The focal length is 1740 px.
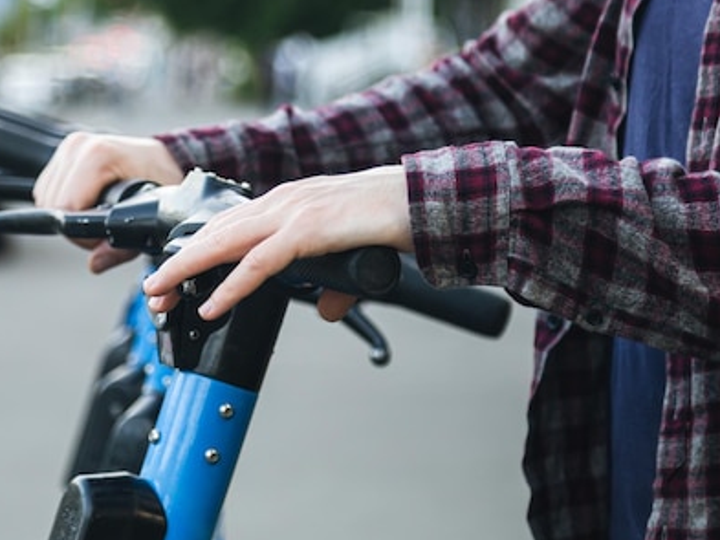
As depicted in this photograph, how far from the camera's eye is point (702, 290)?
122 centimetres

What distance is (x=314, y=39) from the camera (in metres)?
43.9

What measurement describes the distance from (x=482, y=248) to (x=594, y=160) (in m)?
0.10

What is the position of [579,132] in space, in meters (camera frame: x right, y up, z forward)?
(0.23, 0.14, 1.83)

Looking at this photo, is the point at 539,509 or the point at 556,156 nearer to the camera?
the point at 556,156

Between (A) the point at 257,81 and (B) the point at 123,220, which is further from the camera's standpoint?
(A) the point at 257,81

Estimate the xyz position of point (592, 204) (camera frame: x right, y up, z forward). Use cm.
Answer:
(16, 5, 121)

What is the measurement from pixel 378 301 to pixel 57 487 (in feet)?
16.4

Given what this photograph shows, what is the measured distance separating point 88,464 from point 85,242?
0.35 meters

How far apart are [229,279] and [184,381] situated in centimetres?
14

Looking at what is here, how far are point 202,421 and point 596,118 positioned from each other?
2.40 feet

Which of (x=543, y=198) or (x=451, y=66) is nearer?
(x=543, y=198)

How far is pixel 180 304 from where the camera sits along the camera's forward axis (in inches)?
49.3

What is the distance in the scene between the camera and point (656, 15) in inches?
64.7

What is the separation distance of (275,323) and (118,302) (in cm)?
1030

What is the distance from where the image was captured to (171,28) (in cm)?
4832

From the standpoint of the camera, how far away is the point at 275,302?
126cm

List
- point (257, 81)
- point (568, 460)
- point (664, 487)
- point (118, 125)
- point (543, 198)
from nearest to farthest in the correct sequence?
point (543, 198)
point (664, 487)
point (568, 460)
point (118, 125)
point (257, 81)

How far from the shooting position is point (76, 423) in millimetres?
7290

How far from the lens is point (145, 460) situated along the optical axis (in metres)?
1.30

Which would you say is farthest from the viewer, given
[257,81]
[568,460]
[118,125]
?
[257,81]

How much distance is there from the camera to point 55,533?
127 cm

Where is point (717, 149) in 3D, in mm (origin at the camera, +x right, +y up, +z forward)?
(295, 100, 1447)
